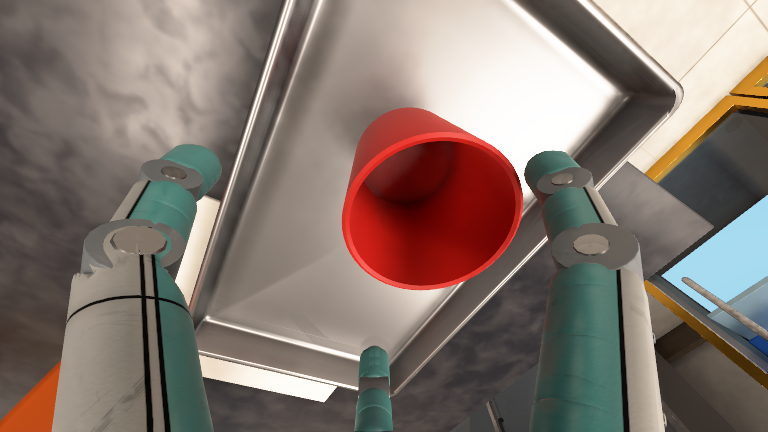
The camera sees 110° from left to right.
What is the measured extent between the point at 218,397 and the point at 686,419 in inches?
67.27

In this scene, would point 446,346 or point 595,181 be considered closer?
point 595,181

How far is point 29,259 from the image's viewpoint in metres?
0.29

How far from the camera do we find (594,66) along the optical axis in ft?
0.74

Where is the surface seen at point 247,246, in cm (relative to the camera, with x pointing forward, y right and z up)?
(29.2, -14.5, -3.2)

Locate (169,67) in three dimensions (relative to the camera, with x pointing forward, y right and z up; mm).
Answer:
(215, -168, 116)

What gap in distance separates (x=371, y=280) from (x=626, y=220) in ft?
1.00

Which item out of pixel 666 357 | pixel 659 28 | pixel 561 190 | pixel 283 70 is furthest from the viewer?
pixel 666 357

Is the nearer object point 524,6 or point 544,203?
point 544,203

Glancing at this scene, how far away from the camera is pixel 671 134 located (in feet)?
4.19

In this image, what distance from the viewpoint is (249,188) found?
25.8 cm

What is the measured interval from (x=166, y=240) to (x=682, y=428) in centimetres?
170.1

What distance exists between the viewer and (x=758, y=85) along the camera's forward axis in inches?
44.63

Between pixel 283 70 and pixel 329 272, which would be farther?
pixel 329 272

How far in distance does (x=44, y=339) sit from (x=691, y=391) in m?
2.35

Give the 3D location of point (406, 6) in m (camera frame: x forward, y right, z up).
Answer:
(0.199, 0.016, 0.152)

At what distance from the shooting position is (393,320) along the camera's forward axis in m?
0.37

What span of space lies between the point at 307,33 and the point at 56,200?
28.8 centimetres

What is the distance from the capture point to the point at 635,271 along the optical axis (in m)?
0.06

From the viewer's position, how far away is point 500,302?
1.228 ft

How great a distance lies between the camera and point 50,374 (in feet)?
0.90

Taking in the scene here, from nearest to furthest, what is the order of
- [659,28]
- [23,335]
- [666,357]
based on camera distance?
[23,335]
[659,28]
[666,357]

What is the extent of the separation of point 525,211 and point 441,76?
0.542 feet
